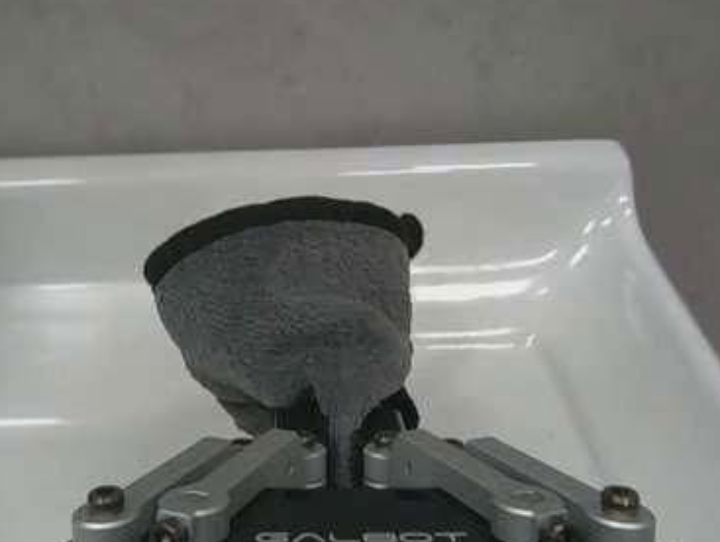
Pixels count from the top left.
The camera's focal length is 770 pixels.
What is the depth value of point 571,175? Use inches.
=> 16.5
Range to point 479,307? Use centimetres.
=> 41.5
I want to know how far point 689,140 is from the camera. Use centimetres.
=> 46.0
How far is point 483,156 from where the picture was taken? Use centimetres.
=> 41.3
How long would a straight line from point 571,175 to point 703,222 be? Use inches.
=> 5.4
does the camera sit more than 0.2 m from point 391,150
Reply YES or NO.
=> YES
